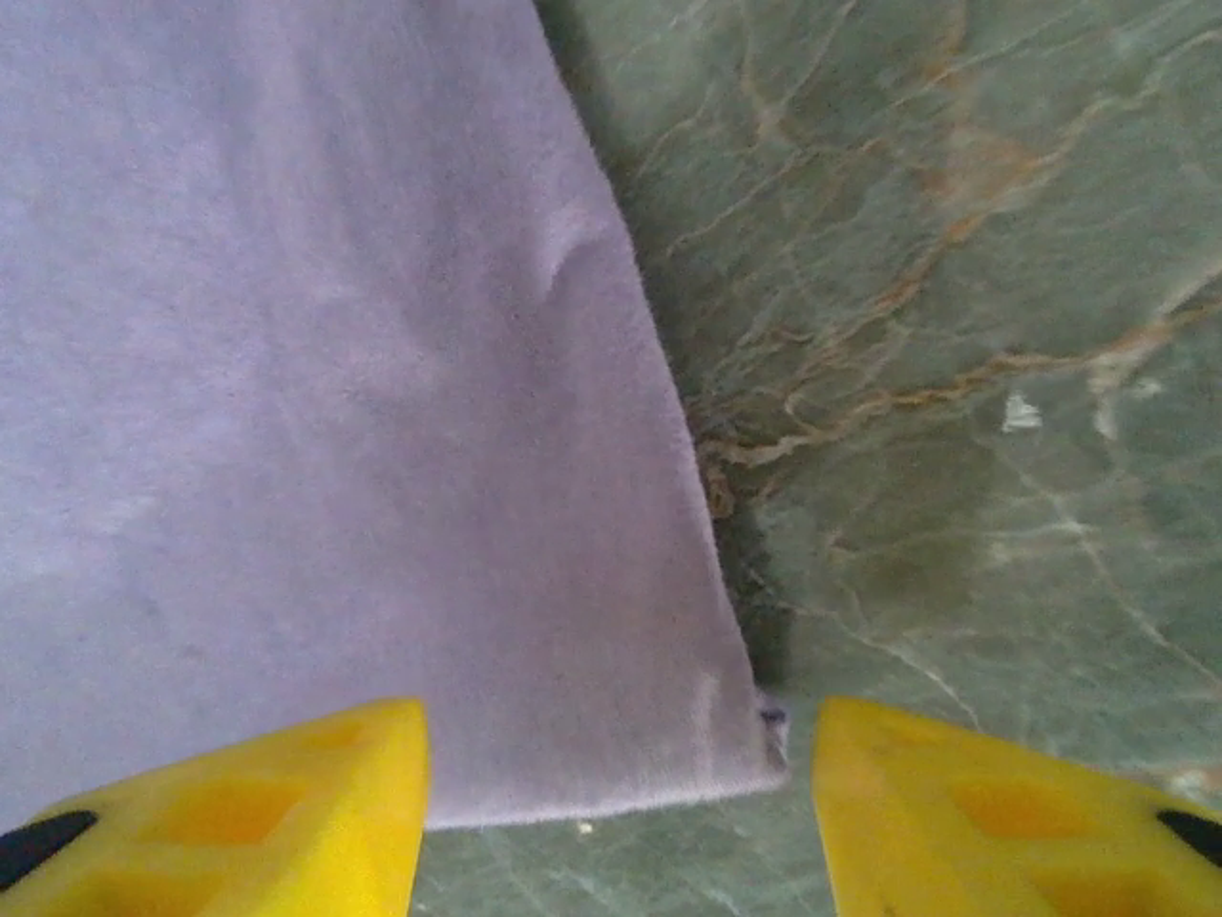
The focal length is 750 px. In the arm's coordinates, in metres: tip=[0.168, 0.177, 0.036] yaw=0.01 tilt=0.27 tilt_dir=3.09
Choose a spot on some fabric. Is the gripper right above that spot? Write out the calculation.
Fabric: at (346, 444)
Going straight down, the gripper lands at: (650, 651)
Offset right in the image ~ -0.046 m
Offset up in the image ~ 0.026 m
Image right, in the arm's axes = (cos(yaw), sin(yaw)) = (cos(0.01), sin(0.01)) = (1.000, 0.010)
Image up, in the arm's axes = (-sin(yaw), cos(yaw)) = (-0.010, 1.000)
Move = offset right * image right + offset up * image up = -0.046 * (1.000, 0.010) + 0.026 * (-0.010, 1.000) = (-0.046, 0.026) m
Goal = tip + move = (0.168, 0.177) + (-0.046, 0.026) = (0.122, 0.203) m
Distance to move = sqrt((-0.046)**2 + 0.026**2) = 0.053 m
Lined up (within 0.02 m)? 0.053 >= 0.02, so no
